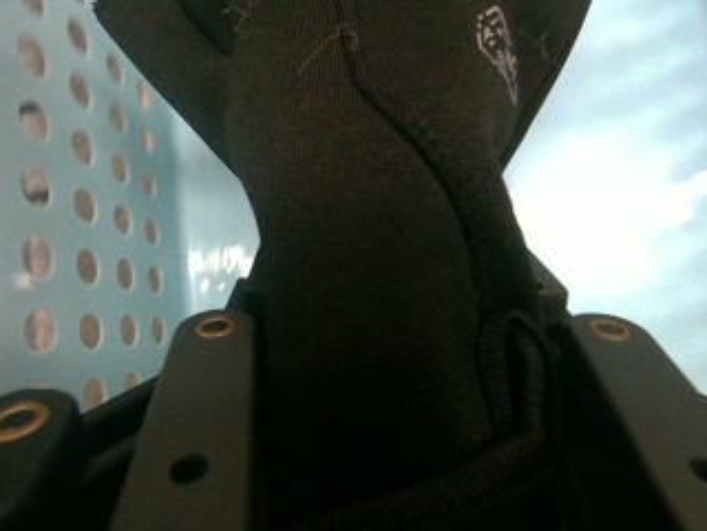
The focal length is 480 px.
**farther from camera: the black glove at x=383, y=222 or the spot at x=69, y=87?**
Measured from the camera, the farther of the black glove at x=383, y=222 and the spot at x=69, y=87 is the spot at x=69, y=87.

